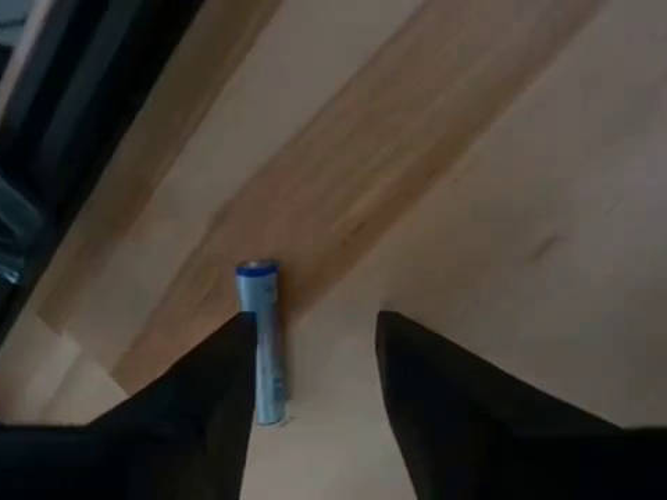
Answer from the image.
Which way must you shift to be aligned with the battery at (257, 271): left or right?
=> left
